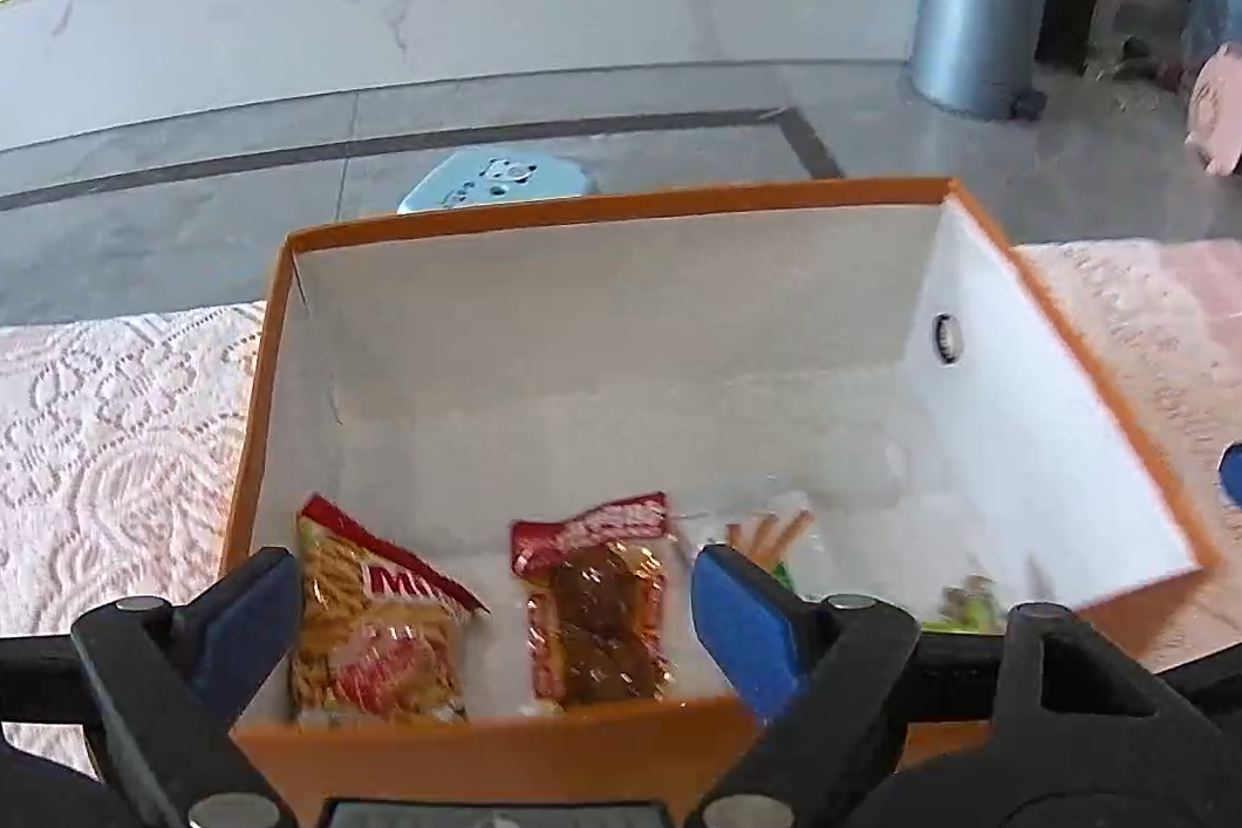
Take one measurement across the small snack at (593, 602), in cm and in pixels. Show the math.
Actual size ≈ 5.2 cm
Edges: (527, 610), (663, 594)
Apparent size = sqrt((663 - 527)^2 + (610 - 594)^2) = 137 px
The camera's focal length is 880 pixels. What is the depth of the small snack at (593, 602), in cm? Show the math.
Distance = focal length * actual size / apparent size = 880 * 5.2 / 137 = 33.4 cm
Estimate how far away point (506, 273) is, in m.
0.35
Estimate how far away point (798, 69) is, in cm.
154.2
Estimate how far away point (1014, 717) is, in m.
0.07
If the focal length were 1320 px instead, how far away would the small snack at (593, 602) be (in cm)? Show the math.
Distance = focal length * actual size / apparent size = 1320 * 5.2 / 137 = 50.1 cm
